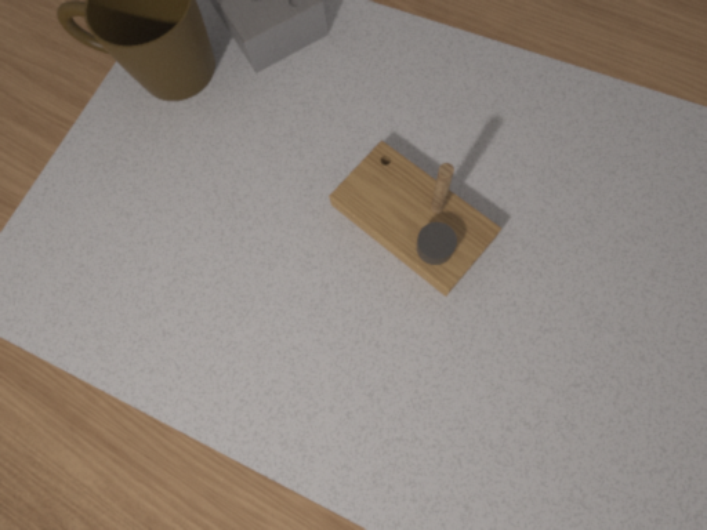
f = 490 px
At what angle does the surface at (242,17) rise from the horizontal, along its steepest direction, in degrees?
0 degrees

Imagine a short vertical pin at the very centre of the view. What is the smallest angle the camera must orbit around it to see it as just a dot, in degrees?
17 degrees

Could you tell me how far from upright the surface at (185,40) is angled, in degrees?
4 degrees

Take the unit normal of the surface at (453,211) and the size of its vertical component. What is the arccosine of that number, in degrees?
0 degrees

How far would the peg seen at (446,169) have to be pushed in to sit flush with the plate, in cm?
5.3 cm

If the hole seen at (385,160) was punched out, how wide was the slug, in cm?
0.8 cm

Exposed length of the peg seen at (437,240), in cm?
1.4 cm

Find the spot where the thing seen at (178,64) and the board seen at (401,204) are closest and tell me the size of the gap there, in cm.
14.0 cm

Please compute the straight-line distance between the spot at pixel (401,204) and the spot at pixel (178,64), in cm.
18.4 cm

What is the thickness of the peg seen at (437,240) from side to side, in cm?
2.4 cm

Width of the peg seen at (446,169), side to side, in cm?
0.9 cm

